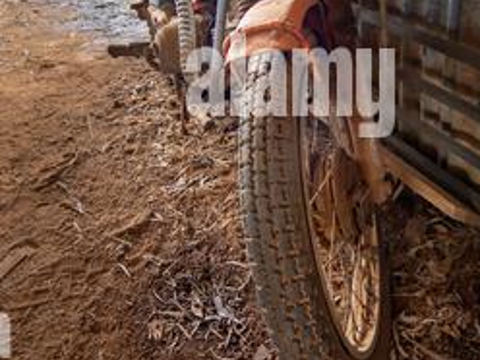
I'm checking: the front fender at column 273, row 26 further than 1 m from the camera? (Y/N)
N
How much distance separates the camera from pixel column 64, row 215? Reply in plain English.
In this image, the depth of pixel column 64, row 215 is roughly 1.40 m.
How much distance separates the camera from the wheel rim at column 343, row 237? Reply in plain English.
The camera sees the wheel rim at column 343, row 237 at a depth of 1.00 m.
